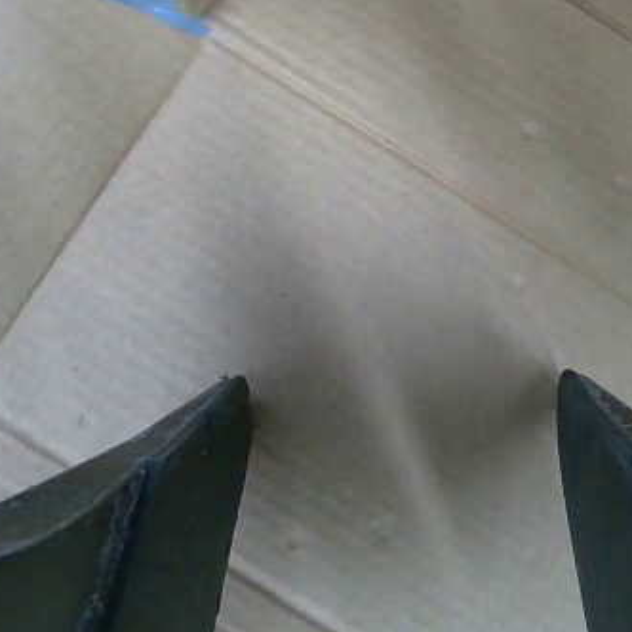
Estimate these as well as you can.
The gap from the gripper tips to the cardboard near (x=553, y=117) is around 68 mm.
